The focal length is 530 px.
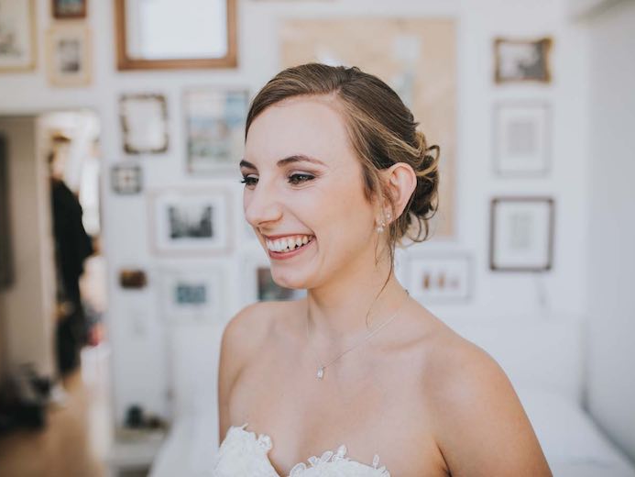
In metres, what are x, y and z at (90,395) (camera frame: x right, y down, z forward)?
(-2.04, 1.41, 4.72)

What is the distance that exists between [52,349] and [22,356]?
0.28 meters

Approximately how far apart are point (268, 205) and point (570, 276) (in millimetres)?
2304

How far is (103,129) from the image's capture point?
275 cm

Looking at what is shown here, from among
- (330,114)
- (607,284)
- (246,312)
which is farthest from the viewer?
(607,284)

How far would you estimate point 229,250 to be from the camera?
9.24 feet

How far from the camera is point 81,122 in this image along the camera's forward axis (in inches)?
215

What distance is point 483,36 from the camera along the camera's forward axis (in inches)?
107

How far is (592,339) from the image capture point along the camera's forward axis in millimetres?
2703

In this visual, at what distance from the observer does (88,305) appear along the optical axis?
5875 millimetres

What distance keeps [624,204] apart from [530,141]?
0.58m

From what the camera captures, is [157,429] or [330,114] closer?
[330,114]

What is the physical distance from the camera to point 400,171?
110 centimetres

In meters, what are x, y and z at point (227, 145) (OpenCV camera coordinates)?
(-0.47, -0.49, 2.77)

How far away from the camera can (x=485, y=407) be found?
95 cm

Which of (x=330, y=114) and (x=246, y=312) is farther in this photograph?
(x=246, y=312)

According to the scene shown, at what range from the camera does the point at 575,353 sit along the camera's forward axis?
2727 mm

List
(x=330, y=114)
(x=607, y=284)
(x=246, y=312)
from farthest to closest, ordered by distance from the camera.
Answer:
(x=607, y=284) → (x=246, y=312) → (x=330, y=114)

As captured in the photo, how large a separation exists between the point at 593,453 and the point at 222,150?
2.18 meters

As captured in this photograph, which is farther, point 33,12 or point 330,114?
point 33,12

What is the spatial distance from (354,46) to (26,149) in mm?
3229

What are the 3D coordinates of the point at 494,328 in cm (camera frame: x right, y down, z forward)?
(89, 46, 271)

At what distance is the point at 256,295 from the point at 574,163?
1797mm
